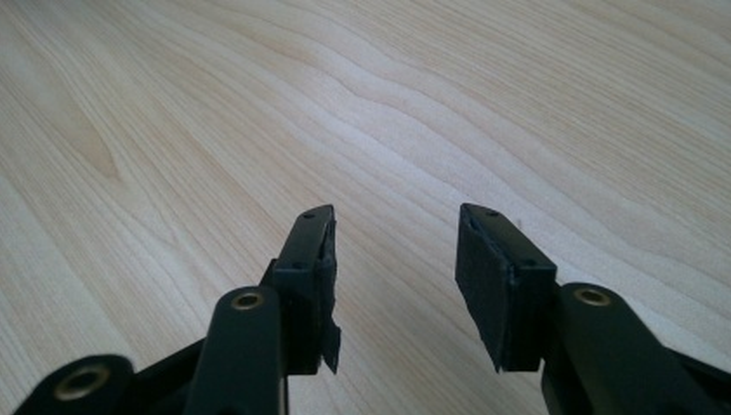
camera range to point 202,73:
7.8 inches
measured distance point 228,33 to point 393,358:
7.4 inches
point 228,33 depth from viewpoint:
8.2 inches
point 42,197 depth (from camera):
7.1 inches
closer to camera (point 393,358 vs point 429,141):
Point 393,358
